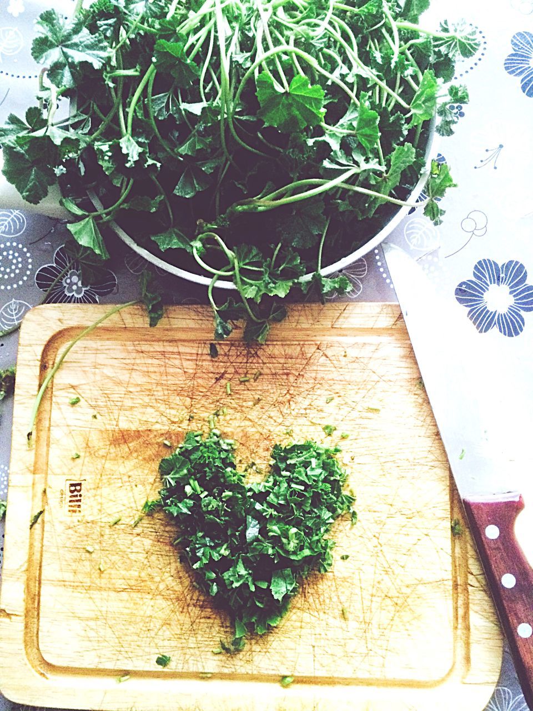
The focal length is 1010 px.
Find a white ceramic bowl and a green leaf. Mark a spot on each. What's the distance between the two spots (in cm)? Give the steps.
White ceramic bowl: at (306, 277), depth ≈ 66.2 cm
Green leaf: at (65, 48), depth ≈ 60.8 cm
Difference across the image ≈ 19.9 cm
Depth difference = 66.2 - 60.8 = 5.4 cm
Straight-line distance = sqrt(difference across the image^2 + depth difference^2) = sqrt(19.9^2 + 5.4^2) = 20.6 cm
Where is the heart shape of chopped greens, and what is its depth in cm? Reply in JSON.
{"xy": [253, 524], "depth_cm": 68.1}
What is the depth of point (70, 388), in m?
0.729
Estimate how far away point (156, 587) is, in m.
0.711
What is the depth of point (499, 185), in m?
0.754
